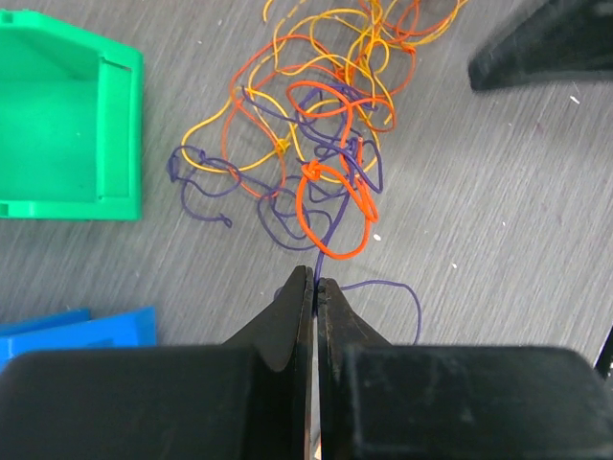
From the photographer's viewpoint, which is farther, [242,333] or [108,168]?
[108,168]

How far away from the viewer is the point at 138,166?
0.293m

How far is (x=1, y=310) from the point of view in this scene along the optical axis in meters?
0.323

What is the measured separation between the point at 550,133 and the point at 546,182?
0.038m

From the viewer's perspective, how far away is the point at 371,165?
31.5 centimetres

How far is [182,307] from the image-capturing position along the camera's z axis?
31.7 centimetres

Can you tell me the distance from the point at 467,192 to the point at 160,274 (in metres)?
0.242

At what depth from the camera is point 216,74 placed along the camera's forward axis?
322 mm

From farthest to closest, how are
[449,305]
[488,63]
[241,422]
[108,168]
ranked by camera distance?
1. [449,305]
2. [108,168]
3. [488,63]
4. [241,422]

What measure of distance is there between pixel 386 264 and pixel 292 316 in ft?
0.733

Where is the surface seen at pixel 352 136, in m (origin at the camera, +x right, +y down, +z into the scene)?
(0.036, -0.071, 0.316)

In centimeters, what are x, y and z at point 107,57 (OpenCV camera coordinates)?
(-13.1, -11.4, 27.7)

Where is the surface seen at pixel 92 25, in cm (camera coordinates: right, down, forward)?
(-16.7, -16.0, 32.8)

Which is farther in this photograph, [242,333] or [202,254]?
[202,254]

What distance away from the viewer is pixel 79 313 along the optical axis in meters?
0.306

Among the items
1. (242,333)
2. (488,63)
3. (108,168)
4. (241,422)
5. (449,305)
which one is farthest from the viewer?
(449,305)

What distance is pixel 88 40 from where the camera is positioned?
0.881 ft

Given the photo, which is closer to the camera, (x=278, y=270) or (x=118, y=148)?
(x=118, y=148)

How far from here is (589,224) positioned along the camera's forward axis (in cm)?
30.5

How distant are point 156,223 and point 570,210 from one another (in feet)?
1.039

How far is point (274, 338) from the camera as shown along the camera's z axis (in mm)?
84

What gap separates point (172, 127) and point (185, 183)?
4.5 centimetres

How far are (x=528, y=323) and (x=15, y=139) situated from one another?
1.365 ft
